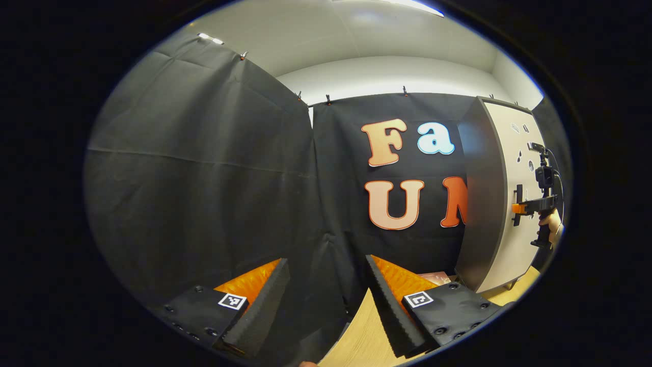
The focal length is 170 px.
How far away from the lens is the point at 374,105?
1011mm

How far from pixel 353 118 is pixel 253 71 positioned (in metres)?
0.757

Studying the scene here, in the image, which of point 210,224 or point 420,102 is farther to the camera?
point 420,102

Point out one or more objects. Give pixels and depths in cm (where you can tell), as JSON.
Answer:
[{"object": "cabinet", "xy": [482, 204]}, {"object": "reddish-brown flat coaster", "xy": [435, 278], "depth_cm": 54.0}, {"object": "light wooden table", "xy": [367, 331]}]

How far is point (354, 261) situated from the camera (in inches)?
39.13

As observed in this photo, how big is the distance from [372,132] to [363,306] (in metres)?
1.149

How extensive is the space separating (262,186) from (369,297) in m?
0.813

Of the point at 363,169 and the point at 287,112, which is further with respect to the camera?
the point at 363,169

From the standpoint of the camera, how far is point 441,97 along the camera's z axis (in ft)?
2.592

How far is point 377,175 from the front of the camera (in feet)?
3.149

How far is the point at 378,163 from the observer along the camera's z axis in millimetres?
959

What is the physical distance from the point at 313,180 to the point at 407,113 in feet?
2.711

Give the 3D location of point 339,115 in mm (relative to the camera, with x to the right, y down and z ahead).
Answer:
(108, -586, 1102)

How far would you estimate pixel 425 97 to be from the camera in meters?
0.852

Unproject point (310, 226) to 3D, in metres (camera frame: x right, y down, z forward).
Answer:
(-0.084, 0.271, 0.909)

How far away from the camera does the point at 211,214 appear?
391 mm

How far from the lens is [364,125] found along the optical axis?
101.8 cm

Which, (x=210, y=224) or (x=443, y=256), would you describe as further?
(x=443, y=256)
